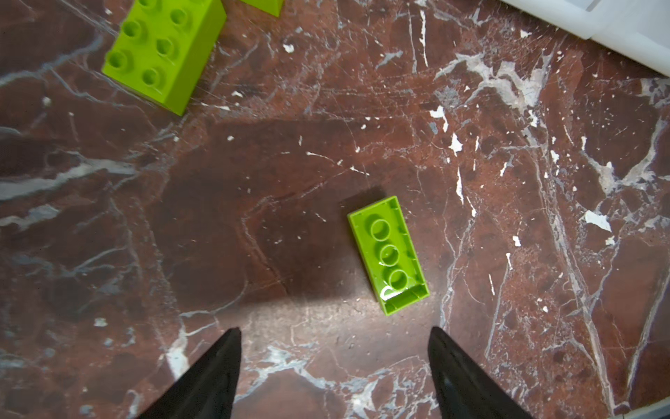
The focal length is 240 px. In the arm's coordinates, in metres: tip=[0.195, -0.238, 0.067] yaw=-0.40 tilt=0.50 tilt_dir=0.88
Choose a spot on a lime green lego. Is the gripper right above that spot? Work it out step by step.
Lime green lego: at (157, 57)
Where the gripper would land: (317, 292)
Error right in the image ≈ -0.084 m
Error up in the image ≈ 0.123 m
Image right, in the arm's axes = (cos(yaw), sin(yaw)) = (cos(-0.40), sin(-0.40)) = (0.921, -0.389)
Image up, in the arm's axes = (-sin(yaw), cos(yaw)) = (0.389, 0.921)
Move = error right × image right + error up × image up = -0.084 × (0.921, -0.389) + 0.123 × (0.389, 0.921) = (-0.030, 0.146) m
Target = tip + move = (0.195, -0.238) + (-0.030, 0.146) = (0.165, -0.092) m
Length of the move = √((-0.030)² + 0.146²) = 0.149 m
Lined up (within 0.02 m)? 0.149 ≥ 0.02, so no
